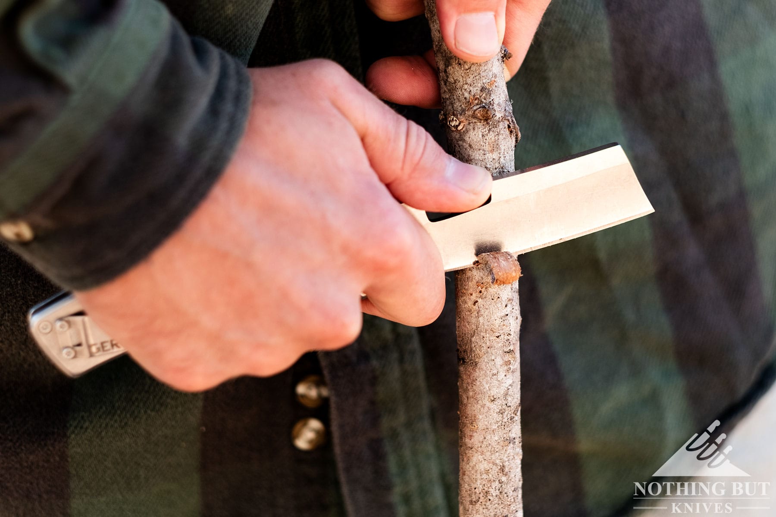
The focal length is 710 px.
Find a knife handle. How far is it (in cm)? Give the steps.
Location: (70, 335)
Edges: (32, 307), (104, 362)
Apparent size = sqrt((104 - 32)^2 + (362 - 307)^2) = 91 px
Actual size: about 3.0 cm
Distance from the camera = focal length * actual size / apparent size = 710 * 3.0 / 91 = 23.4 cm
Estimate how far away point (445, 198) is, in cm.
23.5
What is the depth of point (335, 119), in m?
0.214
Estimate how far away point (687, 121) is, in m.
0.347
